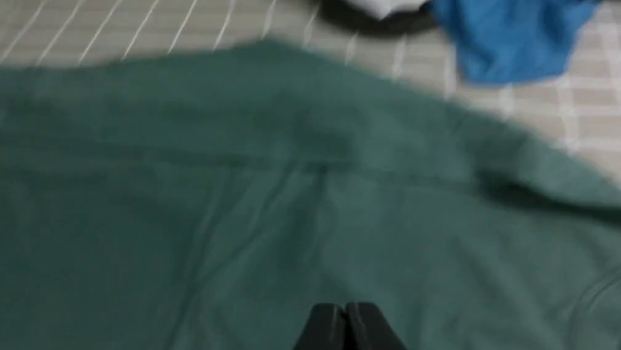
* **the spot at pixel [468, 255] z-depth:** 0.390 m
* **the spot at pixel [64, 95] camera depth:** 0.589 m
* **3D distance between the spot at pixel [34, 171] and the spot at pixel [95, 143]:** 0.059 m
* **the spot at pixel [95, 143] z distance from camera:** 0.528 m
